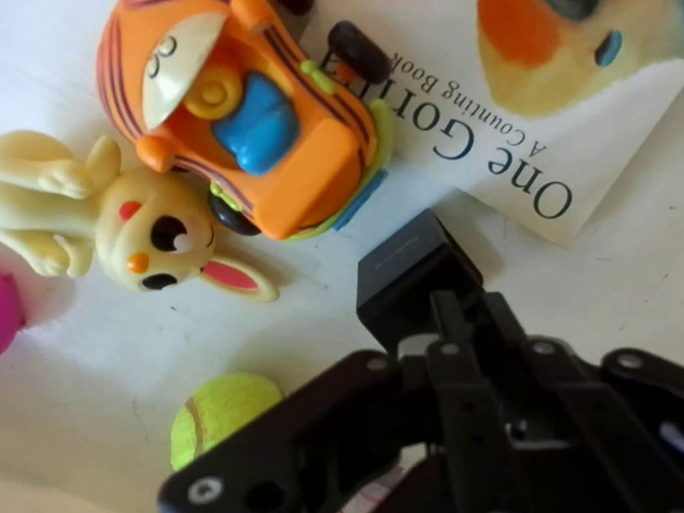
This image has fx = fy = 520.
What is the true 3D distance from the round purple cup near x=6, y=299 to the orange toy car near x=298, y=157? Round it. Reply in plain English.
About 0.18 meters.

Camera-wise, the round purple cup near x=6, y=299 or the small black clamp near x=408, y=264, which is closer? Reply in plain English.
The small black clamp is nearer.

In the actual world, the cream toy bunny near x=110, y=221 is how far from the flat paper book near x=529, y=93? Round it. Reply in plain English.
Best guess: 0.19 meters.

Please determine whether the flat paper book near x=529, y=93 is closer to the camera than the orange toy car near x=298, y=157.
no

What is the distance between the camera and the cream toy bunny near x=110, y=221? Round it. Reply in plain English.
Maybe 0.22 meters.

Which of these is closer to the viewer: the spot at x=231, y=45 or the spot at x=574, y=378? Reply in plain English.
The spot at x=574, y=378 is the nearer one.

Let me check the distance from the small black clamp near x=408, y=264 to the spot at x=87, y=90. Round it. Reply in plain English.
~0.17 meters

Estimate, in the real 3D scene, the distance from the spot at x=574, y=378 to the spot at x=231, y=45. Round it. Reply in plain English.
Somewhere around 0.15 meters.

